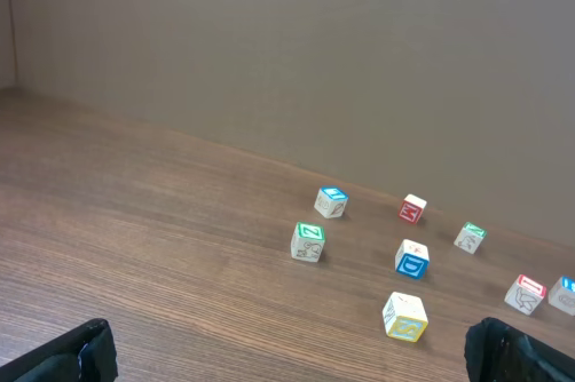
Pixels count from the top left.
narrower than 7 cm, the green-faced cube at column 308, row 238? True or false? true
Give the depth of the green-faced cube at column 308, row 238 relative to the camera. Looks like 39.8 cm.
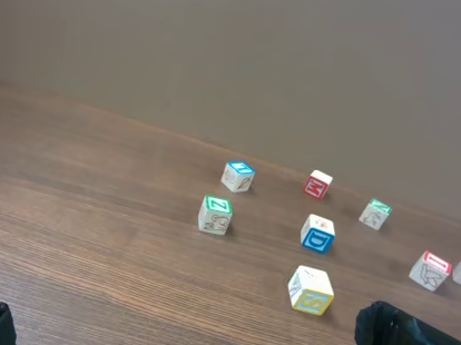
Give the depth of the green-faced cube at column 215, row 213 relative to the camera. Looks like 39.3 cm.
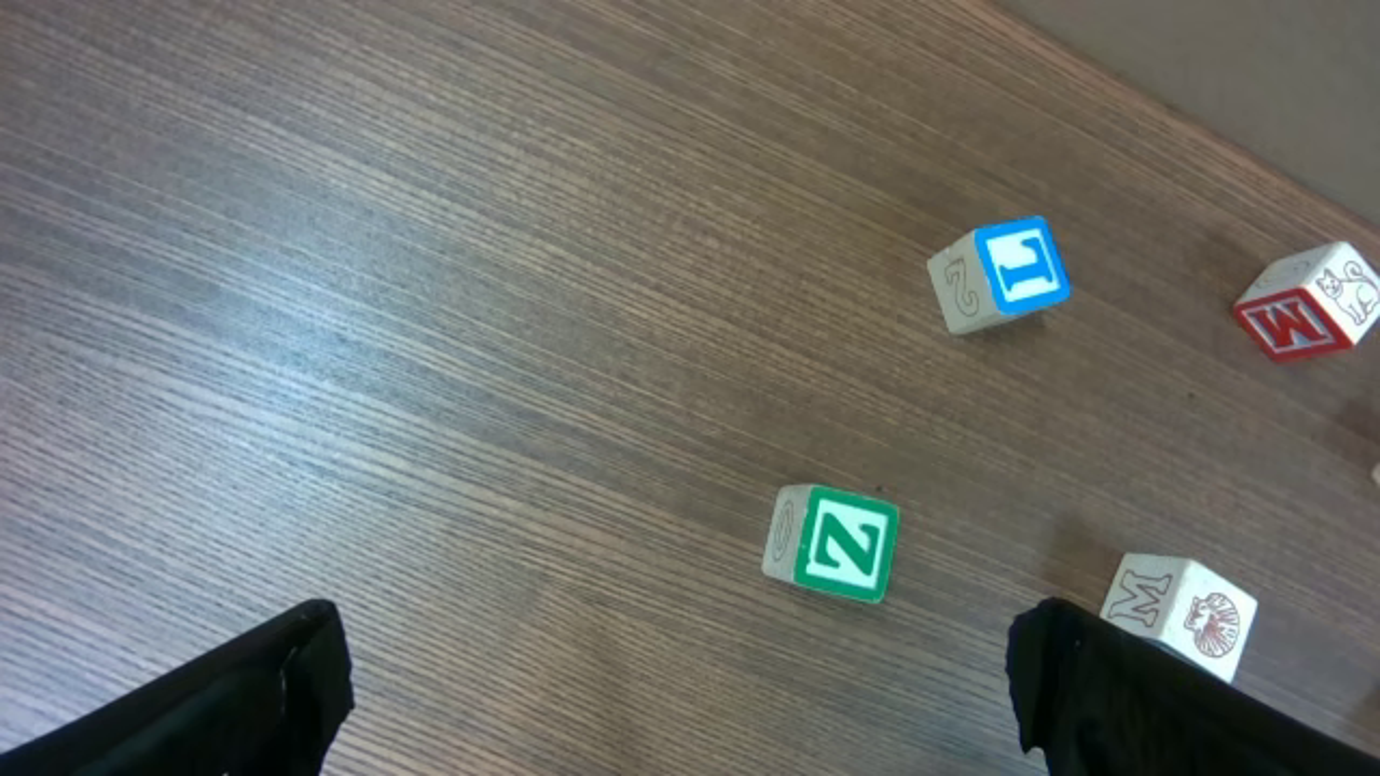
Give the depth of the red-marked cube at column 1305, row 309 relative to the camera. Looks like 26.6 cm.
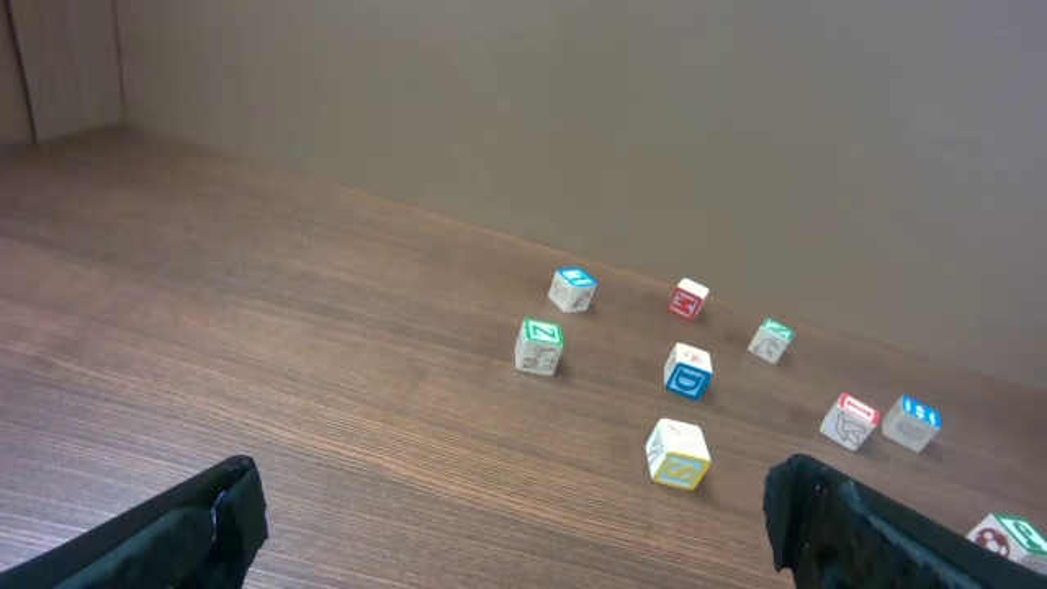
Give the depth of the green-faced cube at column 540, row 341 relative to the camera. Looks like 39.8 cm.
